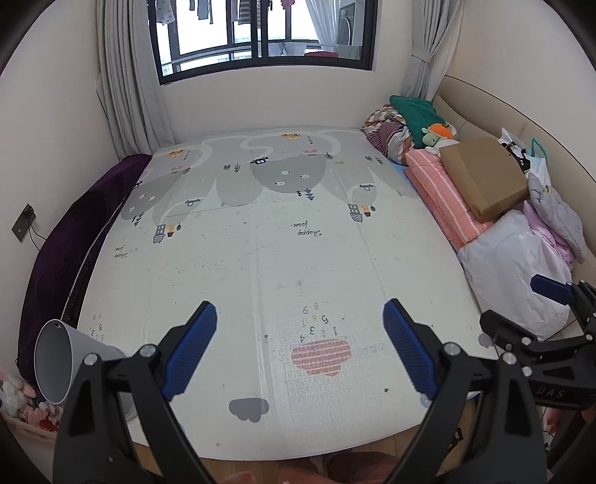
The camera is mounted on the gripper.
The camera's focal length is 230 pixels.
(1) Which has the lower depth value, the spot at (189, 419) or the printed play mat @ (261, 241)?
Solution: spot at (189, 419)
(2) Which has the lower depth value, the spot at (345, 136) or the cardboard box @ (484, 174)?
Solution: cardboard box @ (484, 174)
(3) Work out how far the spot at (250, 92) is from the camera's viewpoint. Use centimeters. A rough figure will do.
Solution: 130
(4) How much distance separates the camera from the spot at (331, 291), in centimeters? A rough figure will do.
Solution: 70
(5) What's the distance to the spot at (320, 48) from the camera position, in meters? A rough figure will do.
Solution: 1.26
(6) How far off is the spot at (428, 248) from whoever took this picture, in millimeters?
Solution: 816
